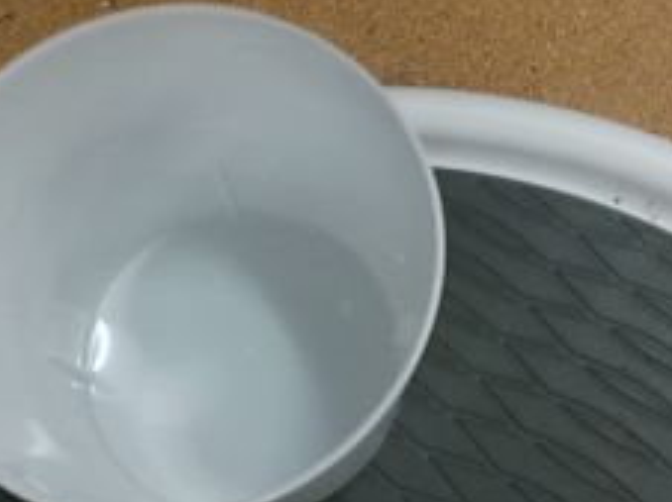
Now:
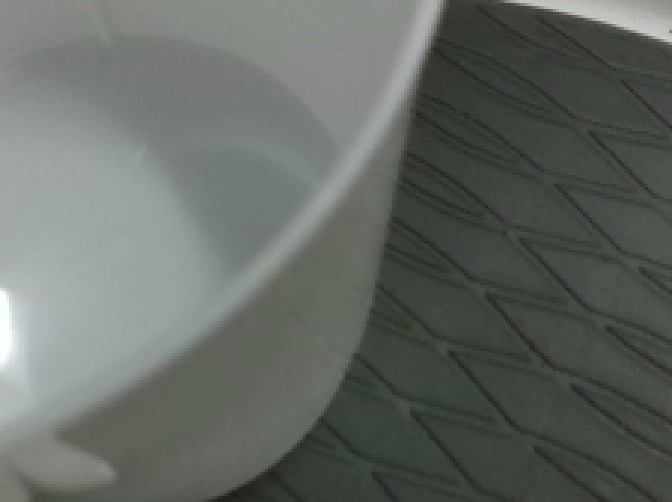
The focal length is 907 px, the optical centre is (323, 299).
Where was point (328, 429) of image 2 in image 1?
[373, 467]
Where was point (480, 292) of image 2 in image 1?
[477, 378]
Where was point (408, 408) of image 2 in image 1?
[427, 454]
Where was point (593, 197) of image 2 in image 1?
[555, 315]
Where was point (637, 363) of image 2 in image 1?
[580, 429]
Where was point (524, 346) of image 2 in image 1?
[505, 415]
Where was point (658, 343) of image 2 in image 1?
[595, 415]
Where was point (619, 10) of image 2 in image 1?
[578, 185]
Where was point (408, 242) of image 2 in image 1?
[430, 342]
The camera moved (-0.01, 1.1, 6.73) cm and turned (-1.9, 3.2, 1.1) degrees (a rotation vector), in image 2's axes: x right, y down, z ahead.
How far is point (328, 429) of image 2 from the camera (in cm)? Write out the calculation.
Match in image 1: (373, 467)
Lens distortion: small
Without the rotation = (373, 467) rotated by (1.9, -3.2, -1.1) degrees = (325, 435)
Parallax in y = 435 - 429 = 6 px, too small to triangulate
Depth ≈ 12.4 cm
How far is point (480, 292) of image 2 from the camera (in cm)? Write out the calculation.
Match in image 1: (477, 378)
Lens distortion: small
Without the rotation = (477, 378) rotated by (1.9, -3.2, -1.1) degrees = (426, 345)
Parallax in x = 426 - 480 = -54 px
Pixels from centre = 426 - 323 = 103 px
Depth = (focal length · move right - pixels from centre · move ahead) / parallax = (907 · (-0.01) - 103 · 6.73) / (-54) = (-9.07 - 693.19) / (-54) = -702.26 / (-54) = 13.0 cm
